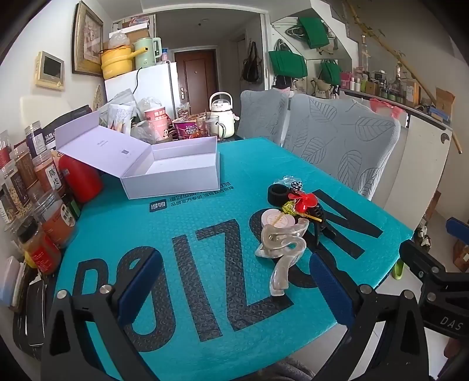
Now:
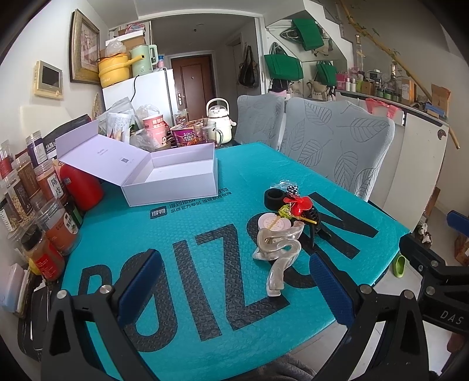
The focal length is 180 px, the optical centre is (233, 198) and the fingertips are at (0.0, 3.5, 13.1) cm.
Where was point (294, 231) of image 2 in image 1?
[299, 228]
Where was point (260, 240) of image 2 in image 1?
[264, 237]
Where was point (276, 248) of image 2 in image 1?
[280, 246]
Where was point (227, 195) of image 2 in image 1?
[229, 189]
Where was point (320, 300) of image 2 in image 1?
[322, 300]
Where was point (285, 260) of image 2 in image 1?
[290, 258]
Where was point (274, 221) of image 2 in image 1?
[278, 217]
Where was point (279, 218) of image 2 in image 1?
[283, 215]
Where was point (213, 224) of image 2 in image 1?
[214, 219]
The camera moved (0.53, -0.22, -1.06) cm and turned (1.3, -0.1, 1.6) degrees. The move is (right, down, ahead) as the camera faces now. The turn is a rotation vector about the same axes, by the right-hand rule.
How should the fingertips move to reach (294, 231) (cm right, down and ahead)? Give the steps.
Same point in image 1: (299, 228)
Lens distortion: small
Corrected for the turn = (299, 228) rotated by (-1.3, 0.1, -1.6) degrees = (300, 230)
Shift in x = 300 - 294 = 6 px, too small to triangulate
Estimated depth ≈ 24.2 cm
Right of the camera ≈ 8.6 cm
Down from the camera ≈ 4.6 cm
Offset = (right, down, depth) - fingertips = (8.6, 4.6, 24.2) - (0.0, 3.5, 13.1) = (8.6, 1.1, 11.1) cm
Between the fingers? no
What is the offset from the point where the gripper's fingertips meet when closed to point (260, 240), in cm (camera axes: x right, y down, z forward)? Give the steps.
Same point in image 1: (264, 237)
Lens distortion: small
Corrected for the turn = (264, 237) rotated by (-1.3, 0.1, -1.6) degrees = (266, 240)
Shift in x = 266 - 260 = 6 px, too small to triangulate
Estimated depth ≈ 22.1 cm
Right of the camera ≈ 3.4 cm
Down from the camera ≈ 5.3 cm
Offset = (right, down, depth) - fingertips = (3.4, 5.3, 22.1) - (0.0, 3.5, 13.1) = (3.4, 1.8, 9.0) cm
Between the fingers? no
